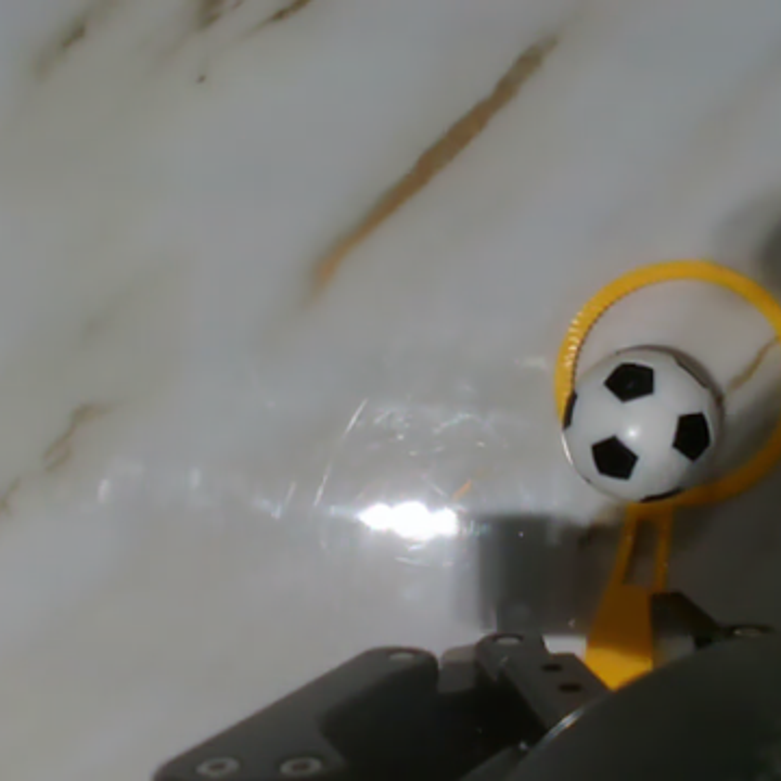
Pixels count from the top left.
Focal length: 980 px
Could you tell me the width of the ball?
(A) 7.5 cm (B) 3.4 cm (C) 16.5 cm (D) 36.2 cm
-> B
